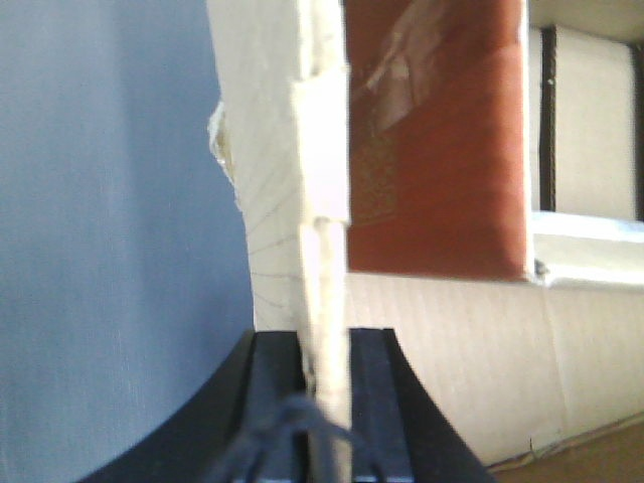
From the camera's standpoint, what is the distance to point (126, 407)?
394 mm

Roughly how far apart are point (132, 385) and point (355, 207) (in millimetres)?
272

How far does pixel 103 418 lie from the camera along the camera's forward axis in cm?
38.9

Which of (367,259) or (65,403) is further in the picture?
(65,403)

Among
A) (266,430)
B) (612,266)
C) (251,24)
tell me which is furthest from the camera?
(612,266)

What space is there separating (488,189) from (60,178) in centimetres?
39.5

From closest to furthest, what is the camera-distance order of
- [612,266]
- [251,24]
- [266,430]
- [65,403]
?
[266,430]
[251,24]
[612,266]
[65,403]

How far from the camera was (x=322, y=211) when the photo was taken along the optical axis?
8.1 cm

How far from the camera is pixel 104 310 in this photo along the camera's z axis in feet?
1.335

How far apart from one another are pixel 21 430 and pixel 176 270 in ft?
0.531

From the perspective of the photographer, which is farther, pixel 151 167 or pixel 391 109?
pixel 151 167

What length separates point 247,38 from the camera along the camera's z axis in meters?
0.122

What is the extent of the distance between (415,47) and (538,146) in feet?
0.489

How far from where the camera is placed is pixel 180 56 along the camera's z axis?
47.4cm

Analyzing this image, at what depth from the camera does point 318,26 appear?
0.078 meters

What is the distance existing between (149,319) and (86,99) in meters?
0.205

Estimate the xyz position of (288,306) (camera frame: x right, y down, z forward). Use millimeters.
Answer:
(-5, 18, 103)

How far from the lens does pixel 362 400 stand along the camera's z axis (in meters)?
0.080

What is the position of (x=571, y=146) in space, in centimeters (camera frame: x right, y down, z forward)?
(14.8, -4.1, 28.6)

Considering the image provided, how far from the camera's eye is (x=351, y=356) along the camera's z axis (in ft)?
0.296

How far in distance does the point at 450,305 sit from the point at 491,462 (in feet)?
0.295

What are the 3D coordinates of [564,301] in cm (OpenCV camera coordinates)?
(15.3, 5.0, 30.4)

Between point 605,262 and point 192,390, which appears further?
point 192,390
